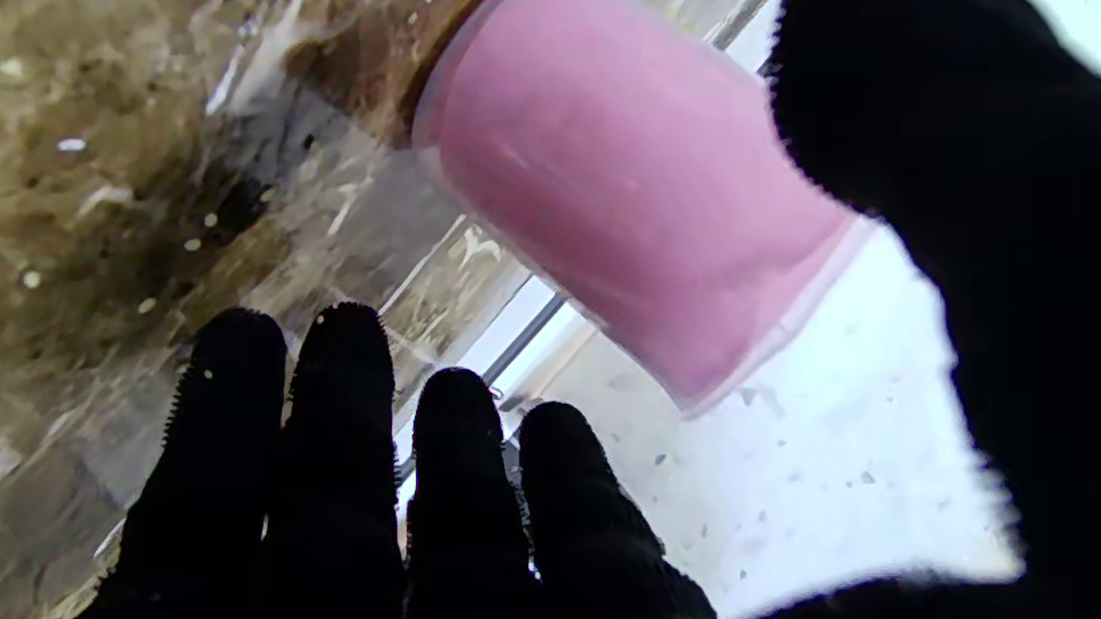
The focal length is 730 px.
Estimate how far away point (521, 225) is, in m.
0.146
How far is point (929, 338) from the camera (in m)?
0.480
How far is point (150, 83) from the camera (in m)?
0.092
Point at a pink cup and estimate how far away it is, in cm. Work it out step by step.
Pixel: (625, 166)
Endpoints: (538, 276), (735, 63)
Apparent size = sqrt((735 - 538)^2 + (276 - 63)^2) = 290 px
True size: about 5.6 cm
Depth = focal length * true size / apparent size = 730 * 5.6 / 290 = 14.1 cm
